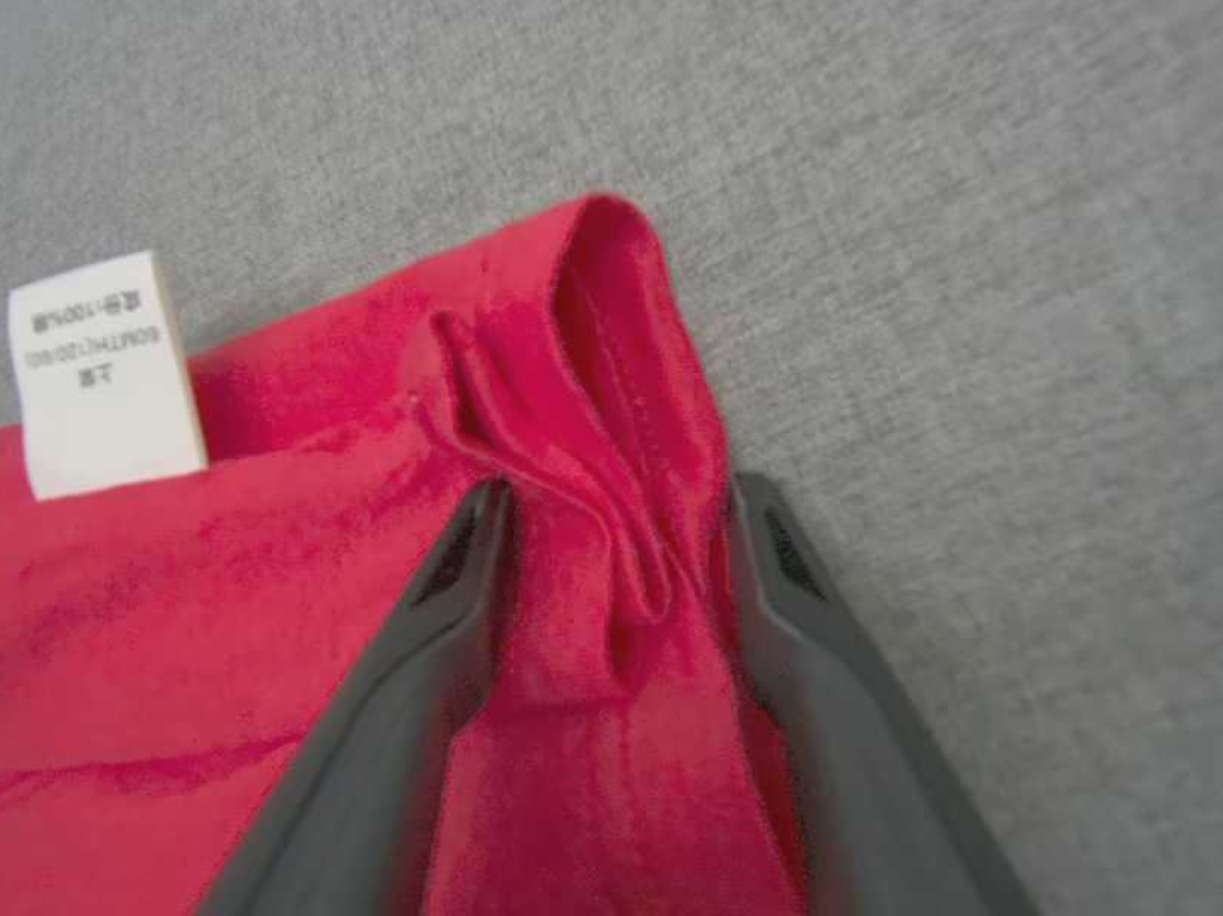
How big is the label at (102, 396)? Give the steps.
Physical span ≈ 3.1 cm
Endpoints: (75, 269), (121, 484)
Span in the image = √((121 - 75)² + (484 - 269)²) = 220 px
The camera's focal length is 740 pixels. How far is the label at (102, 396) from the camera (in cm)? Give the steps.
Depth = focal length × physical span / span in the image = 740 × 3.1 / 220 = 10.4 cm
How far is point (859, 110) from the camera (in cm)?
9.1
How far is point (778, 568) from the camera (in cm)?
8.3
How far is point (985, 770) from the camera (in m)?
0.076
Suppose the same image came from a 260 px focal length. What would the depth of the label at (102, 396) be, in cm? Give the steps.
Depth = focal length × physical span / span in the image = 260 × 3.1 / 220 = 3.7 cm
